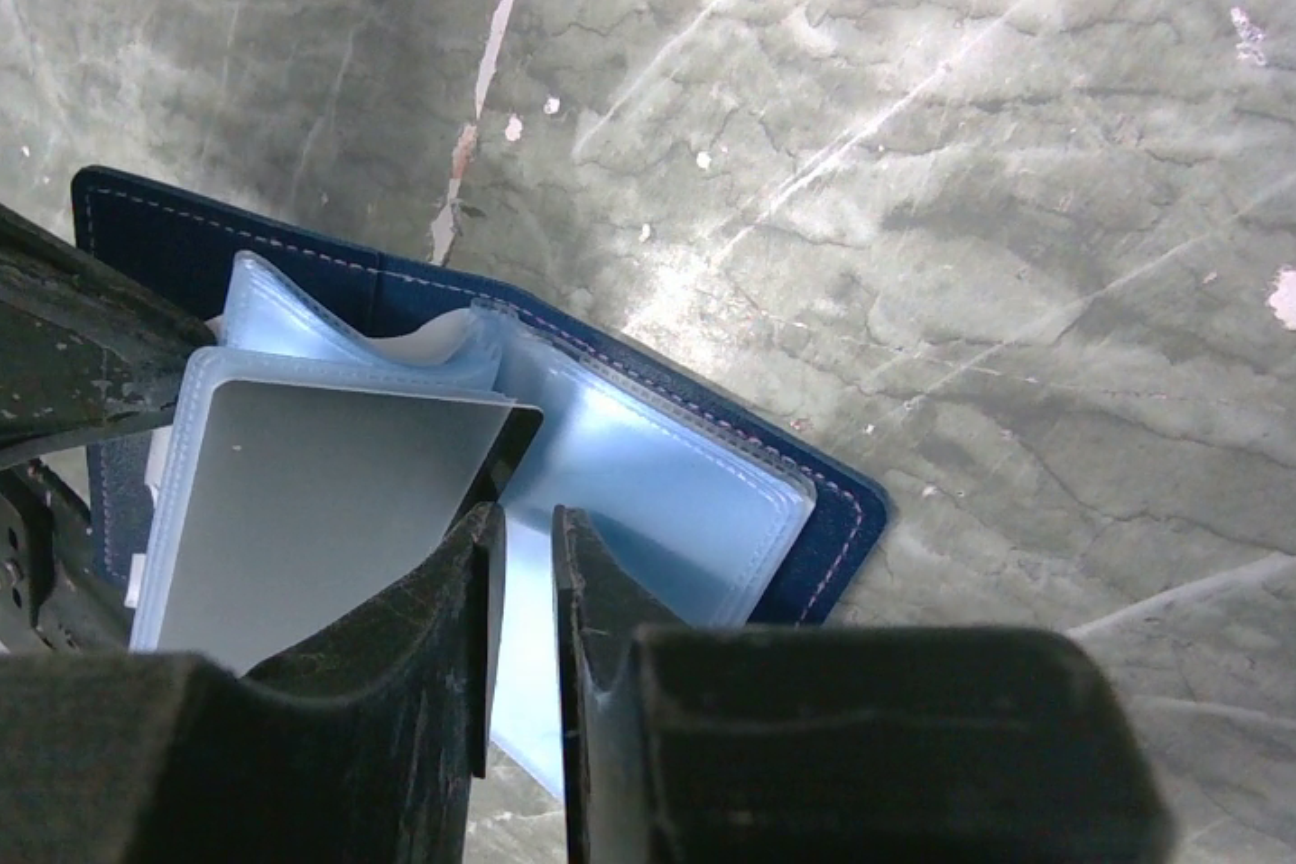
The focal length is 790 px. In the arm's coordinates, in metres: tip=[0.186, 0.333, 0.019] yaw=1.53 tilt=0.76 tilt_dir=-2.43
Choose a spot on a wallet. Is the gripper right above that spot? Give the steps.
Wallet: at (457, 358)
Where the gripper would land: (544, 515)
Error right in the picture ≈ -0.014 m
Error up in the picture ≈ 0.030 m
Picture right, in the arm's axes = (cos(yaw), sin(yaw)) = (cos(1.53), sin(1.53)) = (0.041, 0.999)
Picture up, in the arm's axes = (-sin(yaw), cos(yaw)) = (-0.999, 0.041)
Move = error right × picture right + error up × picture up = -0.014 × (0.041, 0.999) + 0.030 × (-0.999, 0.041) = (-0.031, -0.013) m
Goal = tip + move = (0.186, 0.333) + (-0.031, -0.013) = (0.155, 0.320) m
Distance to move = √((-0.031)² + (-0.013)²) = 0.034 m
Lined up (within 0.02 m)? 0.034 ≥ 0.02, so no
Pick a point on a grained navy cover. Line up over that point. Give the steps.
Grained navy cover: at (165, 233)
Where the gripper would land: (544, 515)
Error right in the picture ≈ -0.057 m
Error up in the picture ≈ 0.054 m
Picture right, in the arm's axes = (cos(yaw), sin(yaw)) = (cos(1.53), sin(1.53)) = (0.041, 0.999)
Picture up, in the arm's axes = (-sin(yaw), cos(yaw)) = (-0.999, 0.041)
Move = error right × picture right + error up × picture up = -0.057 × (0.041, 0.999) + 0.054 × (-0.999, 0.041) = (-0.056, -0.055) m
Goal = tip + move = (0.186, 0.333) + (-0.056, -0.055) = (0.130, 0.278) m
Distance to move = √((-0.056)² + (-0.055)²) = 0.078 m
Lined up before moving (within 0.02 m)? 0.078 ≥ 0.02, so no
